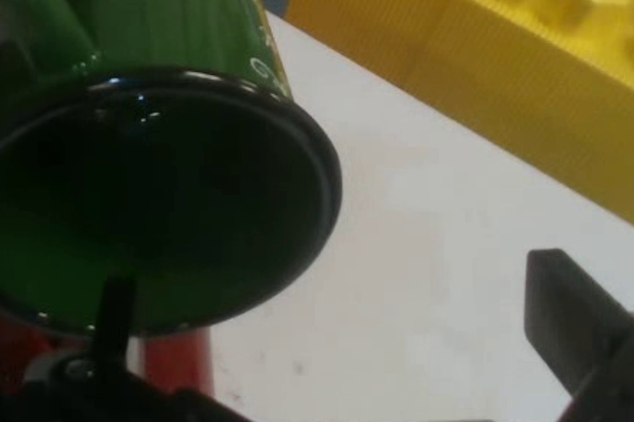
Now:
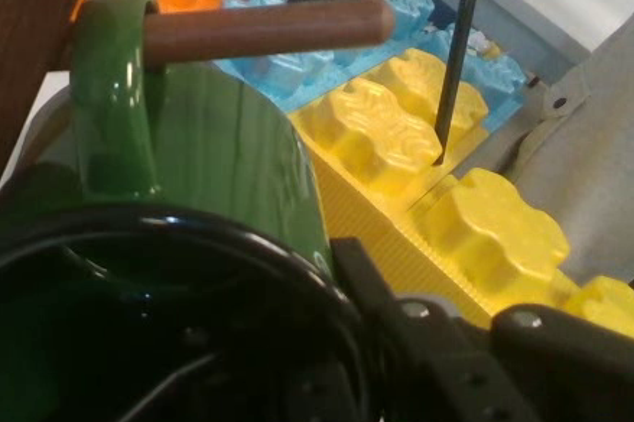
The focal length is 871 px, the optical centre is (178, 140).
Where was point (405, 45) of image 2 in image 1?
out of view
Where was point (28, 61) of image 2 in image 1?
out of view
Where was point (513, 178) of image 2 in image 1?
out of view
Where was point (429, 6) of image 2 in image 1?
out of view
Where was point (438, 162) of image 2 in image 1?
out of view
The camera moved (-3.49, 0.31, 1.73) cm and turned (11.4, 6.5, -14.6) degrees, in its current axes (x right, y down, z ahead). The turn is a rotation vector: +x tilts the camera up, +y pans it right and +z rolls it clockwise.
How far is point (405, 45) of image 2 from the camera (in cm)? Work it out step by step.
Match in image 1: out of view, so can't triangulate
Depth by eye: about 120.0 cm
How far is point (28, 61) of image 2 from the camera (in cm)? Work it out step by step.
Match in image 1: out of view, so can't triangulate
Depth by eye: about 15.7 cm
